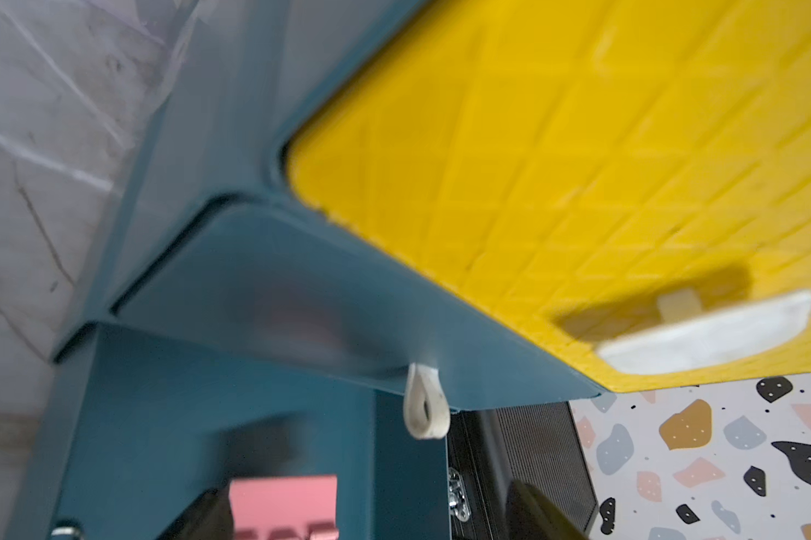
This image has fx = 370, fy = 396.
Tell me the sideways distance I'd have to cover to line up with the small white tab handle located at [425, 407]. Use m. It comes to 0.018 metres right.
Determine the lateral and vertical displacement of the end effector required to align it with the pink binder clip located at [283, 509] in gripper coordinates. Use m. It's 0.038 metres left and 0.062 metres down in the gripper's frame.
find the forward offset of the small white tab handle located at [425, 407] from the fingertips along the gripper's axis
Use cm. I'd say 3.1 centimetres.
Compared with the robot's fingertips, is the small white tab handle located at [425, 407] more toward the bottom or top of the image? The small white tab handle located at [425, 407] is nearer the top of the image than the robot's fingertips.
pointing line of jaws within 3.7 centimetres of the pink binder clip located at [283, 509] nope
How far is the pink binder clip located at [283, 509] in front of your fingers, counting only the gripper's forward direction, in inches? 1.7 inches.
